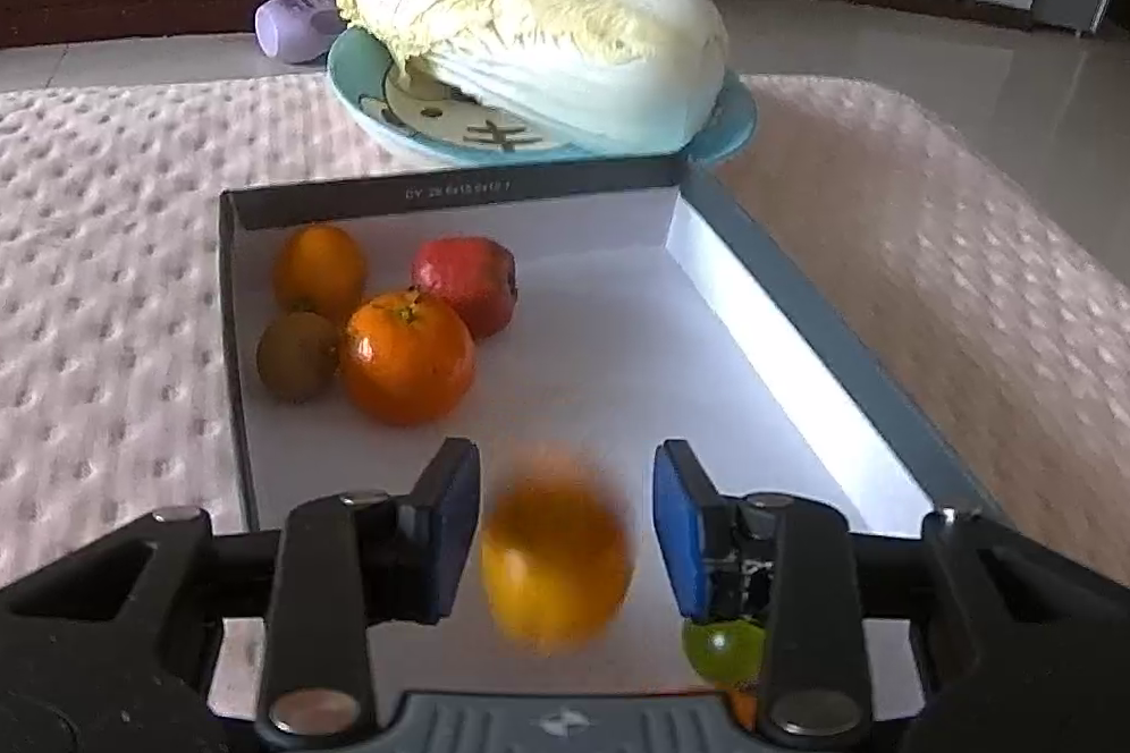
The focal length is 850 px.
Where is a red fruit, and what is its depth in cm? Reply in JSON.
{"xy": [471, 275], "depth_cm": 26.6}
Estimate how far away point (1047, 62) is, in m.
2.548
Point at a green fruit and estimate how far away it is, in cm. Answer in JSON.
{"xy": [724, 653], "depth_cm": 17.7}
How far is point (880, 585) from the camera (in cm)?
9.3
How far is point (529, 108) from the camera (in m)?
0.377
